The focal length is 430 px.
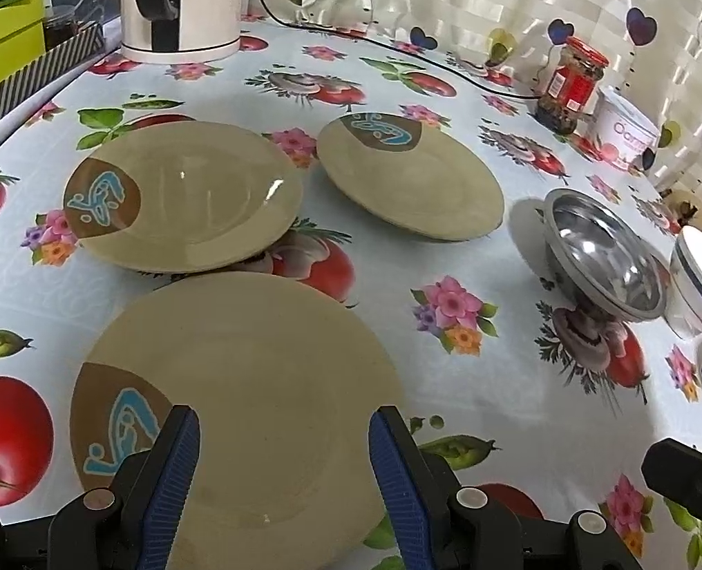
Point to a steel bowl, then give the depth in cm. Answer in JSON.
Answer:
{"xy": [602, 259], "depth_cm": 32.2}

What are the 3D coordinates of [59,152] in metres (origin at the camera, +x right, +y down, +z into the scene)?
(-0.217, -0.107, 0.259)

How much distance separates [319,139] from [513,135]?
0.908 ft

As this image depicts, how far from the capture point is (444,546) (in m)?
0.069

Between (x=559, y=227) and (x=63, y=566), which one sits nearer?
(x=63, y=566)

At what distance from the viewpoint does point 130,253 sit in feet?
0.650

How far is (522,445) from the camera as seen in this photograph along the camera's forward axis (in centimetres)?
20.4

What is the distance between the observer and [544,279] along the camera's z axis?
0.968 ft

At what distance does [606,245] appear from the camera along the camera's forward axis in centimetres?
31.9

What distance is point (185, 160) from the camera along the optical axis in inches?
10.40

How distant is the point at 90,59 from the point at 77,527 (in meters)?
0.525

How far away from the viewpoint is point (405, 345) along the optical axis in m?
0.225

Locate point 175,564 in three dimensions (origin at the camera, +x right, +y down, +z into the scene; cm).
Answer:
(-6.1, 10.4, 12.3)

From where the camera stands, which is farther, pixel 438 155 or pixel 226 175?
pixel 438 155

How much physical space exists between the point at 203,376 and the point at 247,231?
0.290ft

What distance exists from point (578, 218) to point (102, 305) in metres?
0.348

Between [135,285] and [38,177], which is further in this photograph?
[38,177]

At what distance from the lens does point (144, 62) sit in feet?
1.237
